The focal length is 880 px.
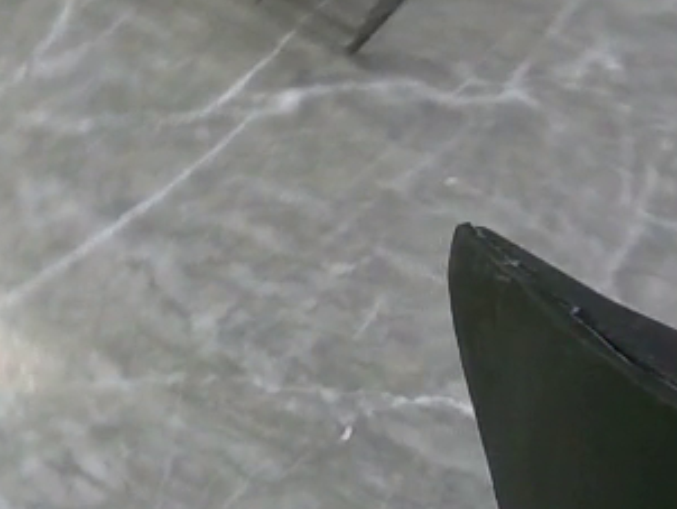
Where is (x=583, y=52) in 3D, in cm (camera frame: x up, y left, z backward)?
(12.6, -15.1, -55.8)

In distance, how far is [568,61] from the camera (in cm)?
55.3

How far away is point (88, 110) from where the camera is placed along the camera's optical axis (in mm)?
474

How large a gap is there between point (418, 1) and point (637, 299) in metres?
0.215

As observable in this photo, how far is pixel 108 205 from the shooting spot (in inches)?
18.05

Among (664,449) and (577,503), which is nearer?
(664,449)

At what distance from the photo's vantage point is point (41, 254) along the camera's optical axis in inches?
17.39

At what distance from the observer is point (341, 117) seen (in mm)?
506

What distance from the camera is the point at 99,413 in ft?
1.388

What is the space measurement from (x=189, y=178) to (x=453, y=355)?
0.544ft

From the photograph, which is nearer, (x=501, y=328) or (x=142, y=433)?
(x=501, y=328)

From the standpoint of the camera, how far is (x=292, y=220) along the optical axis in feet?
1.569

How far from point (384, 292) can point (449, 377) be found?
2.09 inches

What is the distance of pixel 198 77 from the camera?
0.495 meters

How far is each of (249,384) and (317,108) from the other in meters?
0.162

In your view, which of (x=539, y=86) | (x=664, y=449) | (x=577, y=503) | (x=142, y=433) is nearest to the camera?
(x=664, y=449)

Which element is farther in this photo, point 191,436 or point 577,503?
point 191,436

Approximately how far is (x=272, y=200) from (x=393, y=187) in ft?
0.227

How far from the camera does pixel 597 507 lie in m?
0.098

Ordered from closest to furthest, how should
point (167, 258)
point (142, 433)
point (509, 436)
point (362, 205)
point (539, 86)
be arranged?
point (509, 436) < point (142, 433) < point (167, 258) < point (362, 205) < point (539, 86)

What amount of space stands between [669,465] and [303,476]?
366 mm

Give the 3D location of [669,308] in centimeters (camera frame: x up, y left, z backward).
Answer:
(-2.7, -17.7, -50.9)

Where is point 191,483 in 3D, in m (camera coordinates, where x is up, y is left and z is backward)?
(-0.106, 0.070, -0.423)
